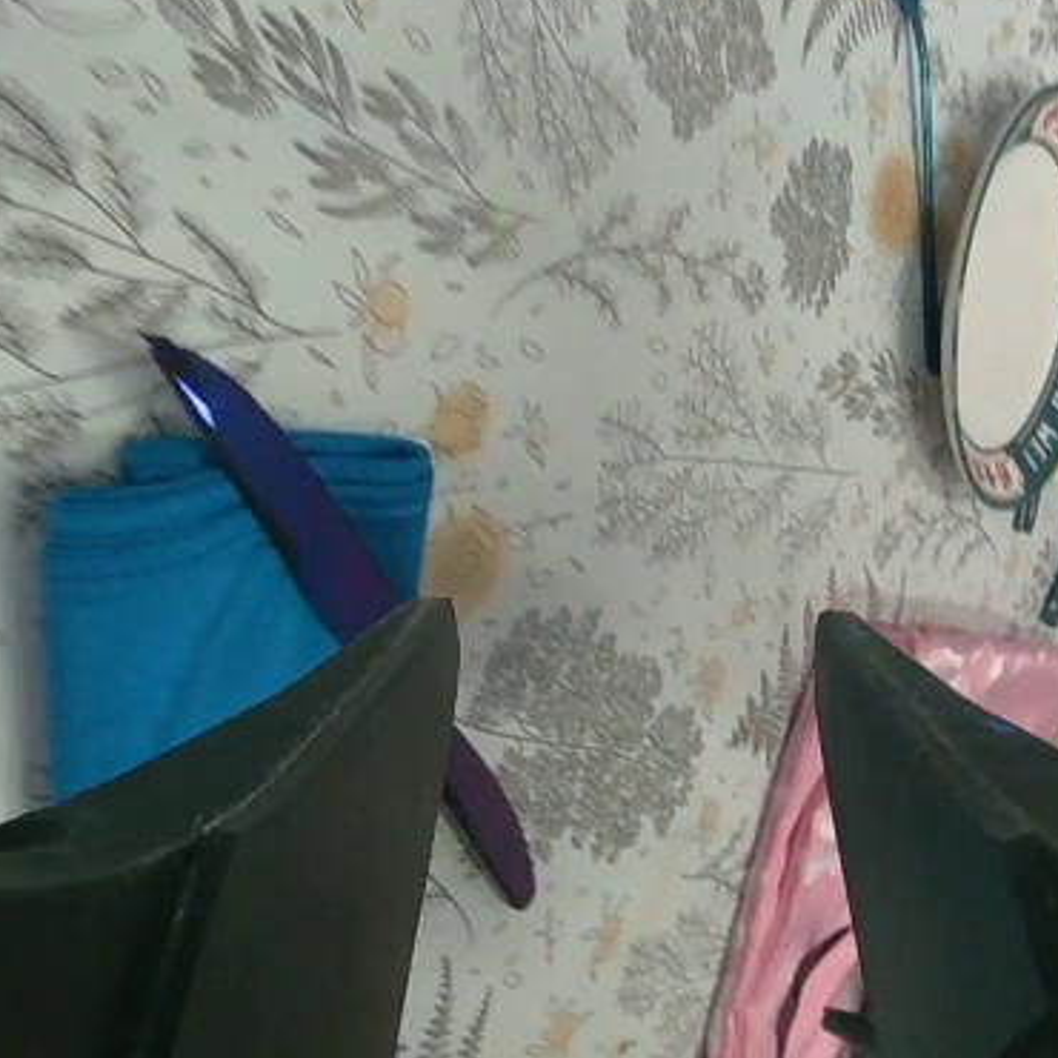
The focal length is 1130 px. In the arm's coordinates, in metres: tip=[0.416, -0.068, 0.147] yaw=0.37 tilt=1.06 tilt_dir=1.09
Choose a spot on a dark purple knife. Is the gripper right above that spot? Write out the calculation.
Dark purple knife: pixel (330, 559)
Where the gripper would land: (159, 495)
Gap right in the image ≈ 0.037 m
Gap up in the image ≈ -0.023 m
Image right, in the arm's axes = (cos(yaw), sin(yaw)) = (cos(0.37), sin(0.37)) = (0.932, 0.362)
Image up, in the arm's axes = (-sin(yaw), cos(yaw)) = (-0.362, 0.932)
Move = gap right × image right + gap up × image up = 0.037 × (0.932, 0.362) + (-0.023) × (-0.362, 0.932) = (0.043, -0.008) m
New position = tip + move = (0.416, -0.068) + (0.043, -0.008) = (0.459, -0.076) m
Length of the move = √(0.043² + (-0.008)²) = 0.044 m
Lined up (within 0.02 m)? 0.044 ≥ 0.02, so no
